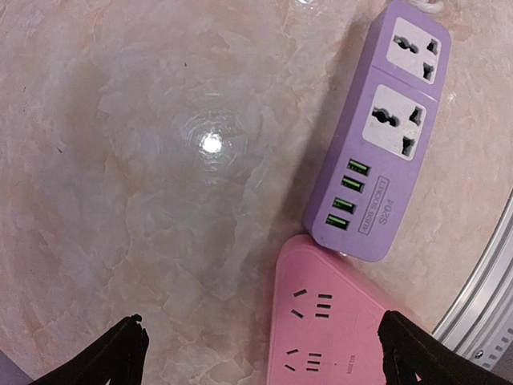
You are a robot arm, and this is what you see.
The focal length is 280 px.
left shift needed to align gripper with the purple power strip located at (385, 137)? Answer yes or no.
No

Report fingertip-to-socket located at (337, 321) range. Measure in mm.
Roughly 74 millimetres

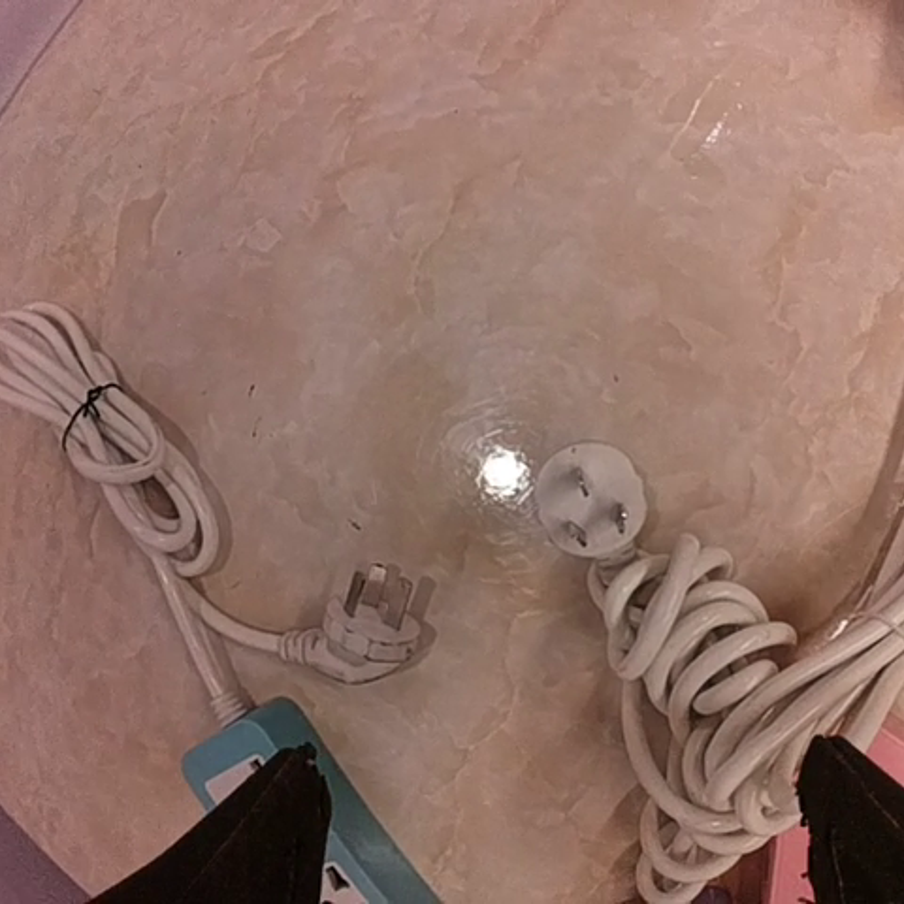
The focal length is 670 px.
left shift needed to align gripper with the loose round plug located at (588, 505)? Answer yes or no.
No

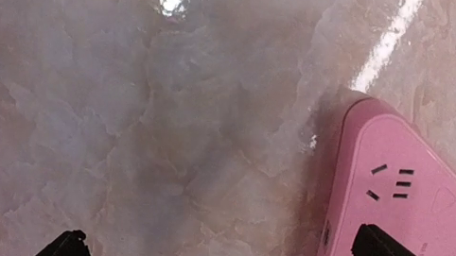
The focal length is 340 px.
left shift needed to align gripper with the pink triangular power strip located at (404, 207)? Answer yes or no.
No

